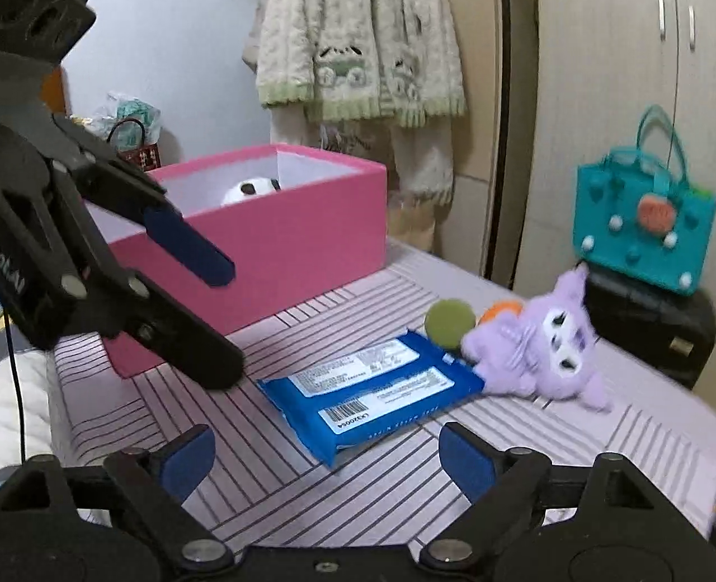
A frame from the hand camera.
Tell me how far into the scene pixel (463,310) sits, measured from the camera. 29.3 cm.
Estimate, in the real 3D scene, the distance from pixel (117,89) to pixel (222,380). 139.7 cm.
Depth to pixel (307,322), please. 34.4 cm.
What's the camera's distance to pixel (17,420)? 48.1 cm.
